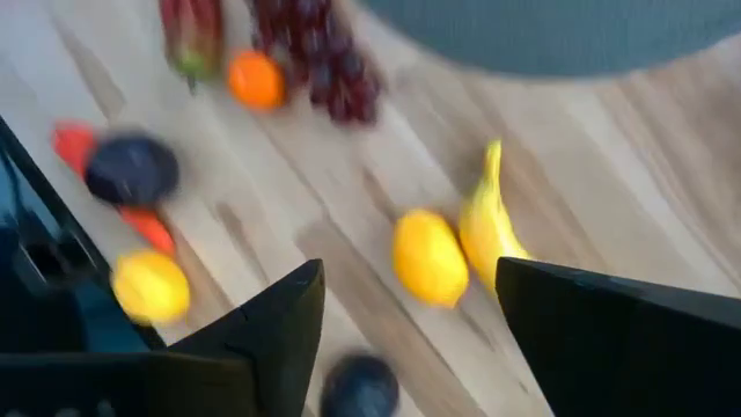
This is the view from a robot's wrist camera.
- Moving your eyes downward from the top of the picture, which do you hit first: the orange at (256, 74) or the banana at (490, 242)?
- The orange.
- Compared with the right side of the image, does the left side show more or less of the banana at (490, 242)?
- Less.
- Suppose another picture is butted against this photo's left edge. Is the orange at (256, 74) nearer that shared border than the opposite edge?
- Yes.
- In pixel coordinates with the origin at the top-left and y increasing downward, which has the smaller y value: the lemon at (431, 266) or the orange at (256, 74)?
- The orange.
